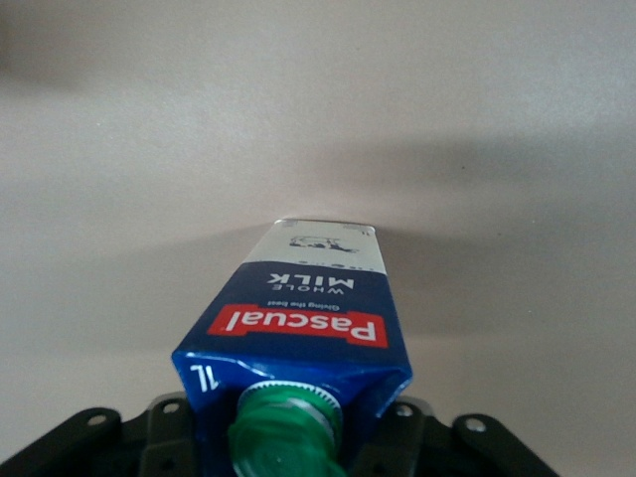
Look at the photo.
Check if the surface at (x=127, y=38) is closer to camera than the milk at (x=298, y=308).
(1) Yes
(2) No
(2)

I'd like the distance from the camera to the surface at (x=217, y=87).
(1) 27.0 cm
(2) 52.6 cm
(1)

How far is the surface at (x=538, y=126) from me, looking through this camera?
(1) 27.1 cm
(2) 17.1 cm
(1)

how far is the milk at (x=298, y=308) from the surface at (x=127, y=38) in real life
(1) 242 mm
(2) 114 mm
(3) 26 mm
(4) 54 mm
(1)

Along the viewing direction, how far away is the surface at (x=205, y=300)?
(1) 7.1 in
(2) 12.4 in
(2)

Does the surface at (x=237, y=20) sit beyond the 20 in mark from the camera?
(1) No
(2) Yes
(1)

